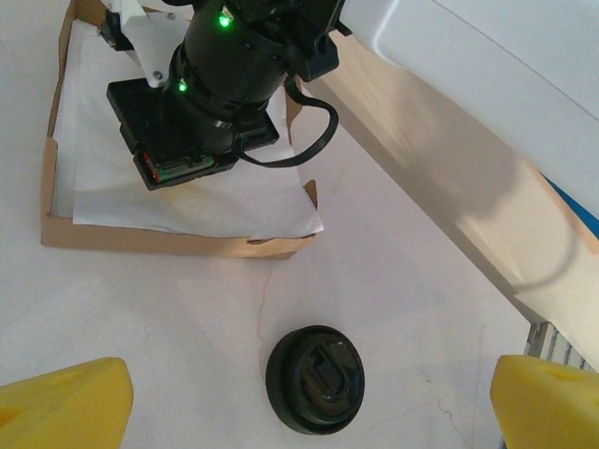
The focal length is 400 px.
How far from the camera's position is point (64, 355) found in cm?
27.7

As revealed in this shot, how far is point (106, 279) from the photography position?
30.8 cm

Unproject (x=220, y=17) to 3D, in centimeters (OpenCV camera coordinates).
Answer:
(-3.5, -9.3, 17.9)

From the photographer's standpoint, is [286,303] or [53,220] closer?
[53,220]

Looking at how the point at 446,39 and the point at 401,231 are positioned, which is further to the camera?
the point at 401,231

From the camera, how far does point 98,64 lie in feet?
1.122

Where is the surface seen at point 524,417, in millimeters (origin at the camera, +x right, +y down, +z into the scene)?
(46, 40, 81)

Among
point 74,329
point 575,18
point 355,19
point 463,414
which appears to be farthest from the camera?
point 463,414

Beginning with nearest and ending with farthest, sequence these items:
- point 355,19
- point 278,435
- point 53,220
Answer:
point 355,19 → point 53,220 → point 278,435

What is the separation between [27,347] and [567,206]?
0.528 metres

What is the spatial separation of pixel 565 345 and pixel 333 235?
391 millimetres

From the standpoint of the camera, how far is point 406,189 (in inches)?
20.71

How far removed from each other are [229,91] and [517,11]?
13.8 centimetres

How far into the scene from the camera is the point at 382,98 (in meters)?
0.496

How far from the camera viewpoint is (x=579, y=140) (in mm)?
124

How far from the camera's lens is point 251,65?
193 mm

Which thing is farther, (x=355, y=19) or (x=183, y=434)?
(x=183, y=434)

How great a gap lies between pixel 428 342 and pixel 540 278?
0.205 metres

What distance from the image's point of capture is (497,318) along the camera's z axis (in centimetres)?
50.1

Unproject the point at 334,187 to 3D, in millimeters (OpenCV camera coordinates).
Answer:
(39, -42, 455)

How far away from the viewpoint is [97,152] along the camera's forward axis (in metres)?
0.314

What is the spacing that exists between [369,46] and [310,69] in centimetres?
4.6

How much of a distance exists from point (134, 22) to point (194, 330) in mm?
227
